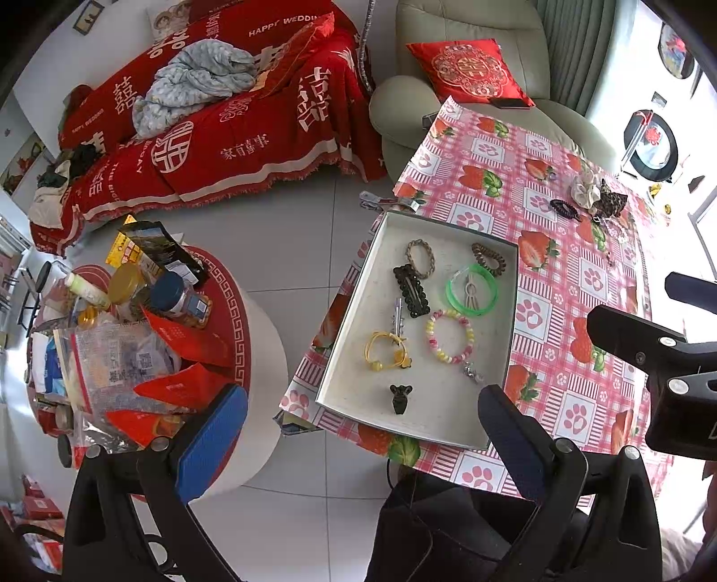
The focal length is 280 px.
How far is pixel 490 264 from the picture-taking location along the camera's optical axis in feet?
1.222

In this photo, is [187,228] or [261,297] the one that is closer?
[261,297]

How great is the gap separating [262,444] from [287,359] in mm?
320

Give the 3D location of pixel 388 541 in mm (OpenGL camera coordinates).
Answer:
(49, -436, -373)

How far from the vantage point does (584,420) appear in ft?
0.916

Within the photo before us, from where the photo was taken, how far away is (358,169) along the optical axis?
3.397 ft

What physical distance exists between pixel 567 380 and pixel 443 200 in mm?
353

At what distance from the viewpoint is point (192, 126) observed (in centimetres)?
84.9

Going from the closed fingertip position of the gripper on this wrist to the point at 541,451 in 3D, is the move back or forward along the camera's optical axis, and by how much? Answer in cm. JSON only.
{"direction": "back", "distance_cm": 6.8}

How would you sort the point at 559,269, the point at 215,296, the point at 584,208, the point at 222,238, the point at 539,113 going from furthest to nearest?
the point at 222,238 > the point at 539,113 > the point at 215,296 > the point at 584,208 > the point at 559,269

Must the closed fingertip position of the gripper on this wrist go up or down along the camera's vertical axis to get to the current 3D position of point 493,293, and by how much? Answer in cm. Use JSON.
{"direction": "up", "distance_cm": 5.2}

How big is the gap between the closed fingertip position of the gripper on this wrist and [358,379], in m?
0.210

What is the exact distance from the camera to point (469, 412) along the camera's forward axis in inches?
11.97

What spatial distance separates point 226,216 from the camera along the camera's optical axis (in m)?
1.173

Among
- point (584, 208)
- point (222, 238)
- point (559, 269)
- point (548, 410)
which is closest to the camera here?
point (548, 410)

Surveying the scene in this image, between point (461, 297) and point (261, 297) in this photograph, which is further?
point (261, 297)

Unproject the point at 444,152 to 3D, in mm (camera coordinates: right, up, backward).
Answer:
(172, 318, -492)

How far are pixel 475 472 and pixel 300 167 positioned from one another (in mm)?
1146

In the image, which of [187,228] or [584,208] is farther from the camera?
[187,228]

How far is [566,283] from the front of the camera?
361mm

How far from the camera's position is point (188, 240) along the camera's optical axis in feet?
3.775

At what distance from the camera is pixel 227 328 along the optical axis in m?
0.596

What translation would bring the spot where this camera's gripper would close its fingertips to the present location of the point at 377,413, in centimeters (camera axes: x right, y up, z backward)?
(1.9, -9.5, -18.4)

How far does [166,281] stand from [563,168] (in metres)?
0.948

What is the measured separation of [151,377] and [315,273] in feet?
2.258

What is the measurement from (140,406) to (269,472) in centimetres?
55.0

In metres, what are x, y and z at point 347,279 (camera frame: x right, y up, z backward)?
(-0.019, 0.037, -0.378)
